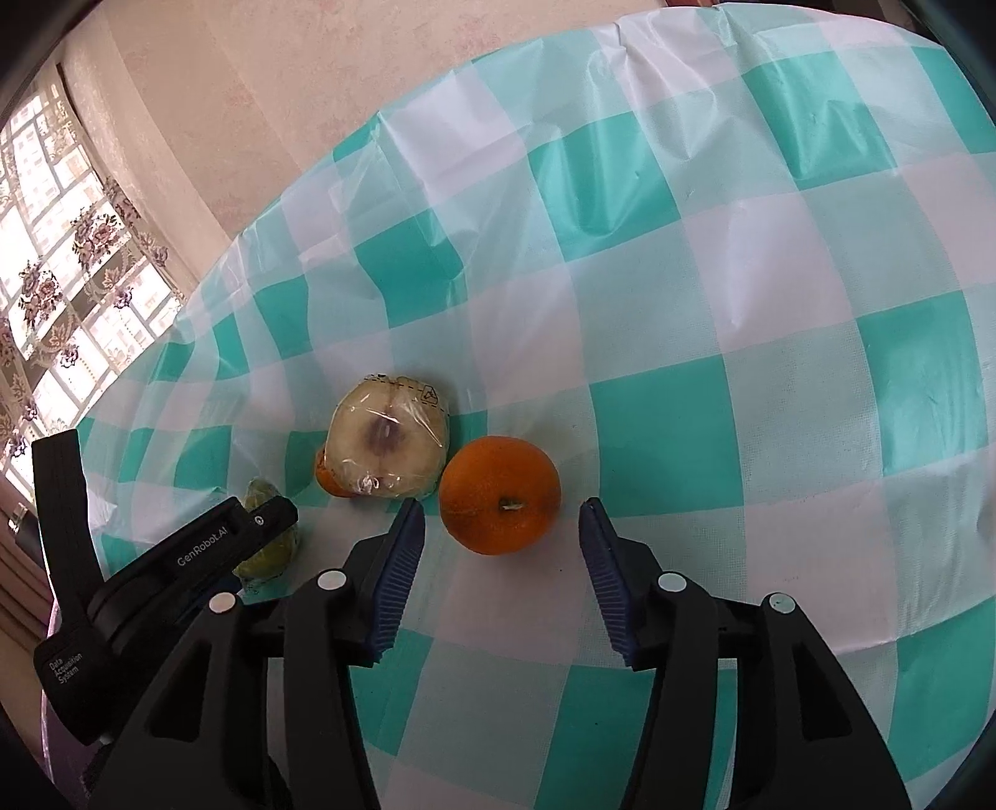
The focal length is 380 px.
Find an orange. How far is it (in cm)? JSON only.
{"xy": [499, 488], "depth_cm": 12.2}
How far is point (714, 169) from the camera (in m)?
0.114
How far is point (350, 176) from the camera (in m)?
0.170
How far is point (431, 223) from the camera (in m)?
0.176
